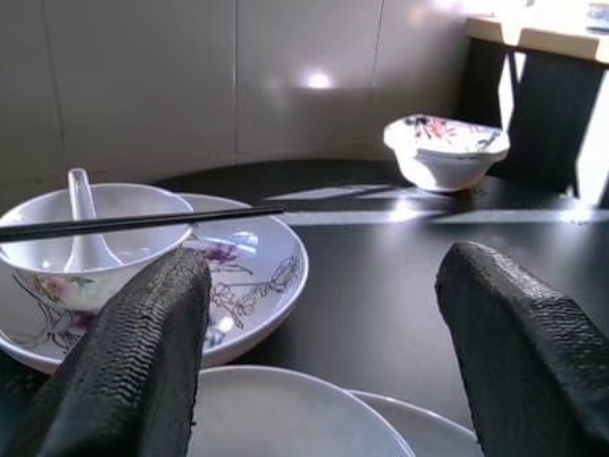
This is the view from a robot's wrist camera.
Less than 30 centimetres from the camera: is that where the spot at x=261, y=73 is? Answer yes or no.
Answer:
No
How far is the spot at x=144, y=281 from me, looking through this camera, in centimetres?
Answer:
The camera is 8.1 centimetres from the spot at x=144, y=281.
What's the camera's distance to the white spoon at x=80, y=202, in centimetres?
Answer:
It's 38.7 centimetres away.
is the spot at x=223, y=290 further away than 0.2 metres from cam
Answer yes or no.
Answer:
Yes
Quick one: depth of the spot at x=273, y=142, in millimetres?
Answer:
The depth is 666 millimetres.
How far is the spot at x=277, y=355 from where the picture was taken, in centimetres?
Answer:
Looks like 33.3 centimetres.
